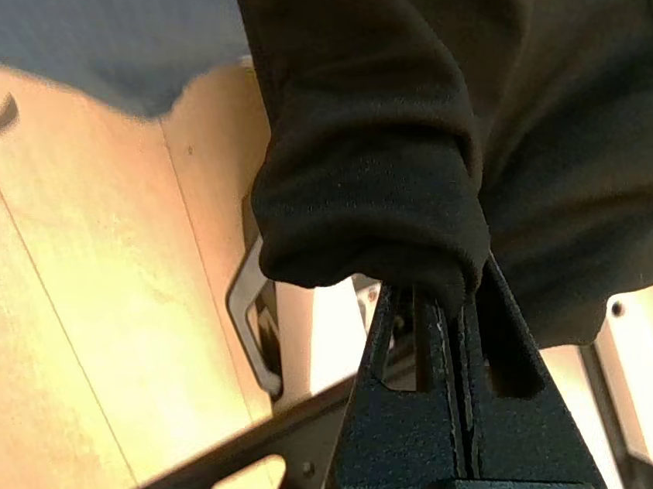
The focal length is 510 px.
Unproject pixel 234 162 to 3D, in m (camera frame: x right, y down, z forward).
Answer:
(-0.134, -0.122, 0.768)

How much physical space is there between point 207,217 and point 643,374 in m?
0.63

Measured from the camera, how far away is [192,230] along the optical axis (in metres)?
0.78

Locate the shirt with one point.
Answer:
(517, 125)

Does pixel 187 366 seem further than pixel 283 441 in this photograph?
Yes

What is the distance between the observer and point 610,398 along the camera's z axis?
0.29 metres

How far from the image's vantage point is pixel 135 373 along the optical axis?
0.81 m

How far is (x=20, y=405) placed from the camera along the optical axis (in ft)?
2.53

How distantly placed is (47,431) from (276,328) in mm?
420

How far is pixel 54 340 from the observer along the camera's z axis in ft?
2.50

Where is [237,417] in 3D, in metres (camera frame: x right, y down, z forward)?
(-0.152, 0.299, 0.885)

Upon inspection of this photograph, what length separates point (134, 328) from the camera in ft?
2.60

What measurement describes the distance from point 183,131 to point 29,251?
256 millimetres

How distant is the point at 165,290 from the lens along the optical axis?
79.0 centimetres

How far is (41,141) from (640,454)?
0.73 meters

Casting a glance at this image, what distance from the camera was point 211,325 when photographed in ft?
2.71

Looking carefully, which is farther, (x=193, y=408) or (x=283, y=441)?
(x=193, y=408)

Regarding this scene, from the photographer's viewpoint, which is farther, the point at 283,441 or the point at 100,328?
the point at 100,328
